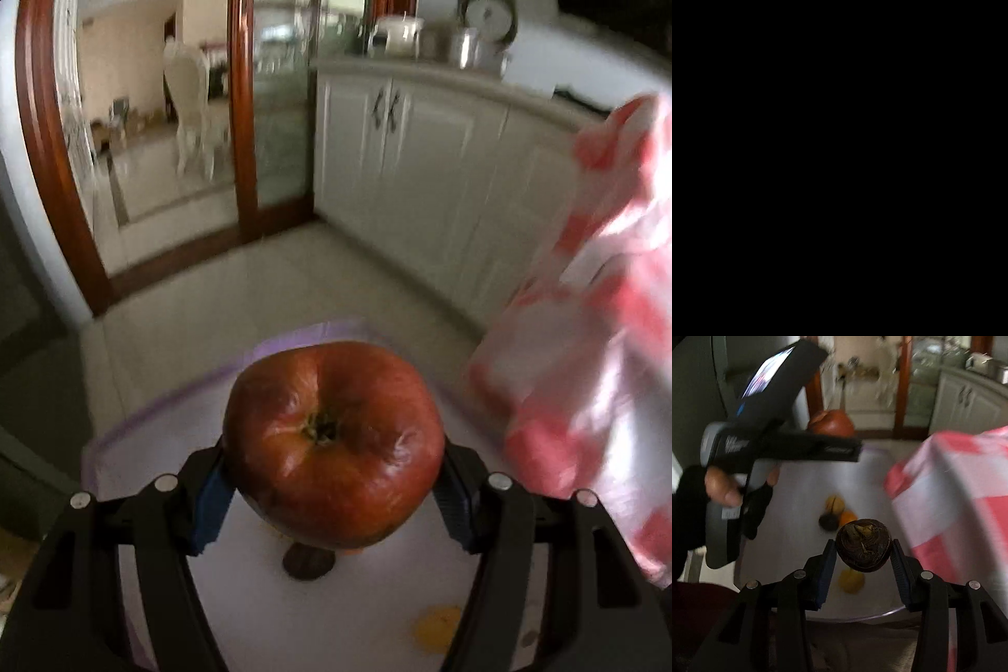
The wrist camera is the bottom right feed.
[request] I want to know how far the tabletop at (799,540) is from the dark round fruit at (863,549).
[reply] 10.1 inches.
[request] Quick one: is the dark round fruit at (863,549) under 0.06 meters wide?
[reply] Yes.
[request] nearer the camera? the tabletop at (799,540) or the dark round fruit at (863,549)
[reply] The dark round fruit.
